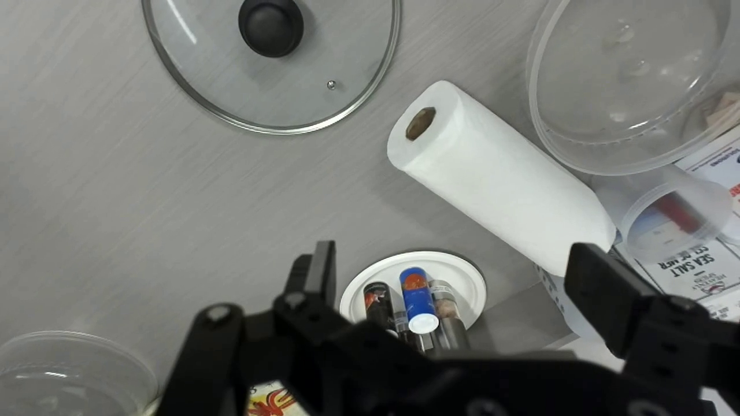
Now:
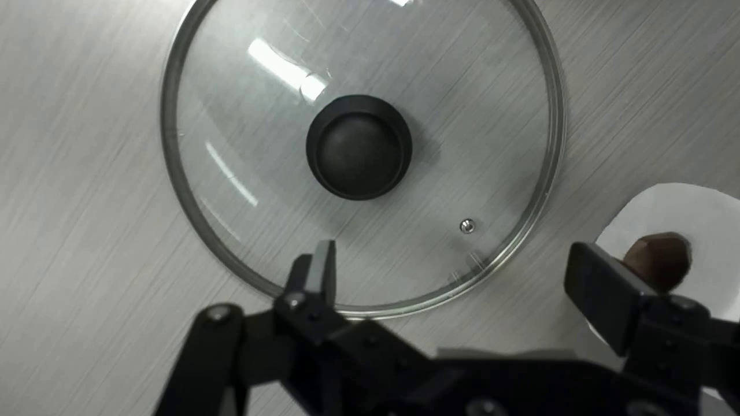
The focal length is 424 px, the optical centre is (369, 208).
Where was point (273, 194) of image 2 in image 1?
[213, 41]
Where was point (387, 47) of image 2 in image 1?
out of view
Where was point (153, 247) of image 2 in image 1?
[126, 62]
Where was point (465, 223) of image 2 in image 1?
[330, 83]
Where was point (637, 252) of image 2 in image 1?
[420, 116]
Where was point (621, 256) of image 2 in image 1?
[413, 117]
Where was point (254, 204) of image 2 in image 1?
[199, 45]
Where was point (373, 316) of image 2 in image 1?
[272, 132]
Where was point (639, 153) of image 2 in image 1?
[439, 59]
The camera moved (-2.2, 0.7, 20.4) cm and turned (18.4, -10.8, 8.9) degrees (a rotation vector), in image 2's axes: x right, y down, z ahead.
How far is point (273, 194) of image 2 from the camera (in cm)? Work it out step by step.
In image 1: (213, 41)
Lens distortion: small
Without the rotation = (213, 41) rotated by (-18.4, 10.8, -8.9) degrees = (294, 206)
Disparity in x = 294 - 273 = 21 px
Pixels from centre = 294 - 369 = -75 px
Depth = (focal length * move right - pixels from centre * move ahead) / disparity = (424 * (-2.2) - (-75) * 20.4) / 21 = (-932.8 - (-1530)) / 21 = 597.2 / 21 = 28.4 cm
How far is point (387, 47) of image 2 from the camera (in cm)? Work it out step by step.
In image 1: out of view, so can't triangulate
Estimated depth ~ 25.3 cm
